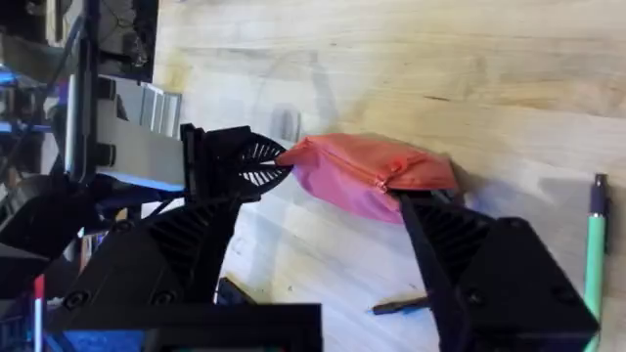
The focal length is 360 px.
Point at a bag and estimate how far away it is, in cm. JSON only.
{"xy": [367, 176], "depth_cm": 34.5}
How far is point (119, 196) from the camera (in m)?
0.42
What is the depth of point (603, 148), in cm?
28.6
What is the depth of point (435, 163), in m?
0.35
